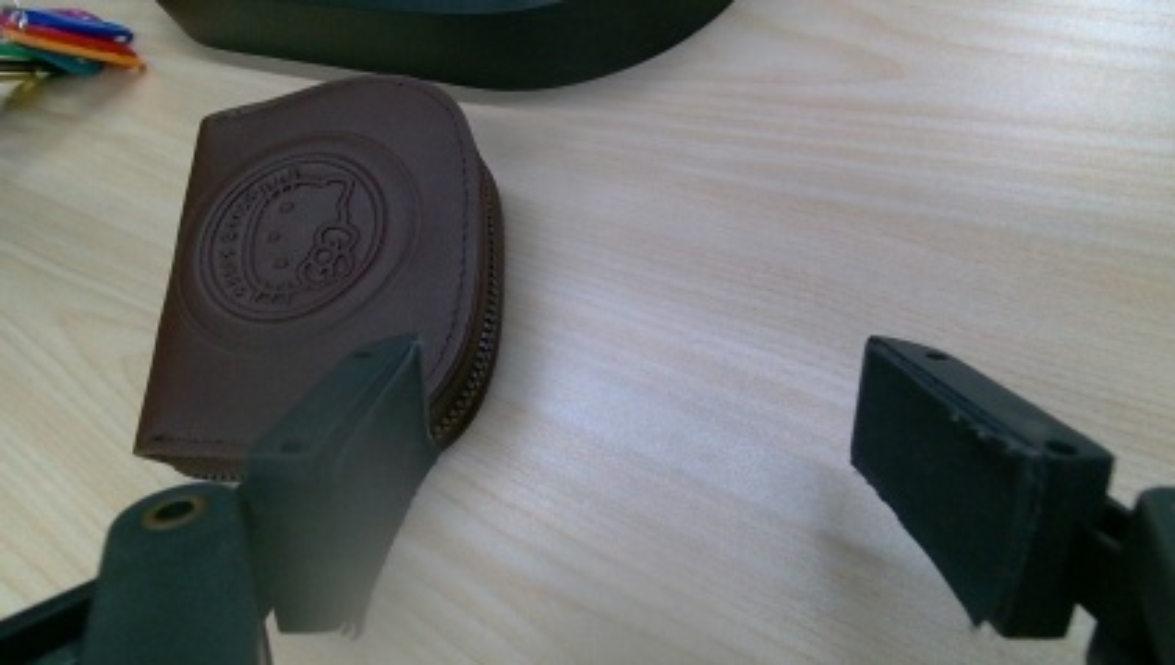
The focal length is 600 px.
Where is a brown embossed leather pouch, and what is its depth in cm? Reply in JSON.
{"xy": [339, 242], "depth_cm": 14.6}
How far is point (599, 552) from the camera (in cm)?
13.0
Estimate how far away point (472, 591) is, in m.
0.133
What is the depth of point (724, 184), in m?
0.167
